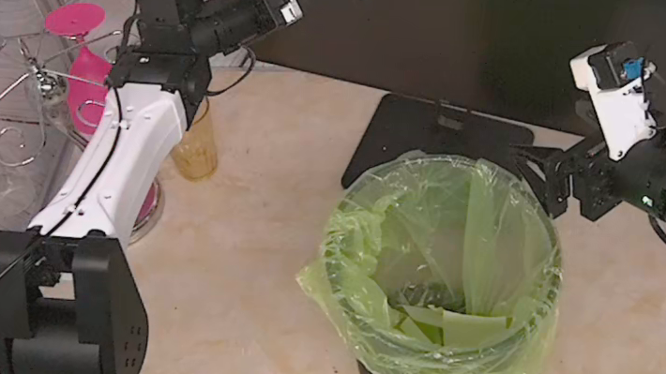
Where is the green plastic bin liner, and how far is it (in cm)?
(439, 276), 87.6 cm
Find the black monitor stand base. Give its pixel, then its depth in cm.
(401, 125), 114.0 cm
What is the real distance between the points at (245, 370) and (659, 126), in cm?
58.9
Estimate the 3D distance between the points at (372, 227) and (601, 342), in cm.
38.6
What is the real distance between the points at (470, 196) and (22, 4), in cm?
76.9
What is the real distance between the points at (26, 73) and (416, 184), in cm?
46.3
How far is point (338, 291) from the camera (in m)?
0.67
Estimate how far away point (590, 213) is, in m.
0.61
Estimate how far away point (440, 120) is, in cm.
112.1
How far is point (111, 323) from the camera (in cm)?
49.5
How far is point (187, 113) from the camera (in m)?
0.66
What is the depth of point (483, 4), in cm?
110.9
